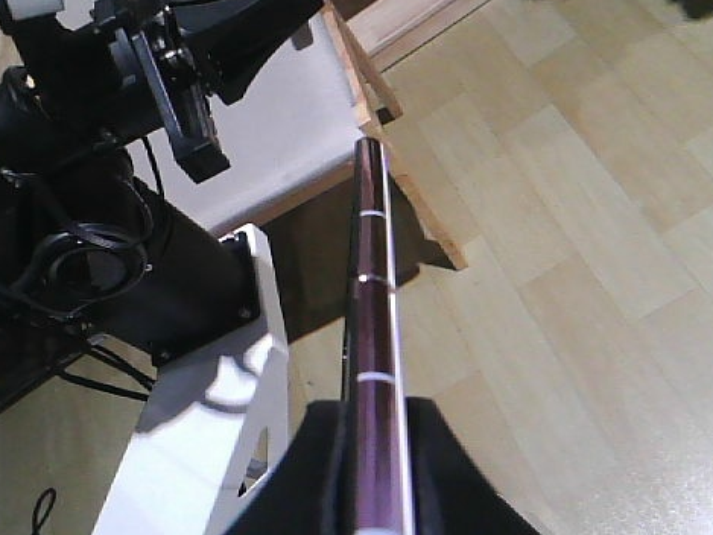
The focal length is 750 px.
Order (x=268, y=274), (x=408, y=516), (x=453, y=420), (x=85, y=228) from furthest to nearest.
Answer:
(x=453, y=420), (x=268, y=274), (x=85, y=228), (x=408, y=516)

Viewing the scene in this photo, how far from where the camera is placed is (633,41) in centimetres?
148.9

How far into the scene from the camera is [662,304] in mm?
1215

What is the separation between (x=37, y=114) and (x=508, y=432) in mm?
1004

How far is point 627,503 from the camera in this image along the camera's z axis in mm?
1099

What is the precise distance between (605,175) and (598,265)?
187 millimetres

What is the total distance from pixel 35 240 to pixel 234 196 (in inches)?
31.46

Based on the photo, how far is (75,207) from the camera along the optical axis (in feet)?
1.339

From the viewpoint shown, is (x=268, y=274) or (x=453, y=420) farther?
(x=453, y=420)

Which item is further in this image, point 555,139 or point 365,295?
point 555,139

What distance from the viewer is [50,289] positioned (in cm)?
40.9

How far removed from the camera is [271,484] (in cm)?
8.9

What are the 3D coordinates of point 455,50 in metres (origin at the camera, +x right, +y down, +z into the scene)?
(0.227, -0.493, 1.709)

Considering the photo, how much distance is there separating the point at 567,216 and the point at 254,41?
1075 millimetres

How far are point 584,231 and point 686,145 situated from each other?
23.4cm

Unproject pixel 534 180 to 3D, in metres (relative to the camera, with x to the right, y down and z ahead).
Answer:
(0.344, -0.168, 1.444)

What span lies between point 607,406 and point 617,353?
0.090 m

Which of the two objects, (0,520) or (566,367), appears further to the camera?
(0,520)

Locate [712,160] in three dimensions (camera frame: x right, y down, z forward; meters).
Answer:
(0.616, -0.186, 1.297)

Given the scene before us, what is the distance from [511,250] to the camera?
54.76 inches

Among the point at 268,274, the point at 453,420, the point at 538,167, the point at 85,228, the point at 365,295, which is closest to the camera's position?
the point at 365,295

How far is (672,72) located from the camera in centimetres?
141.5

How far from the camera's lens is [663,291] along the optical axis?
1225 millimetres
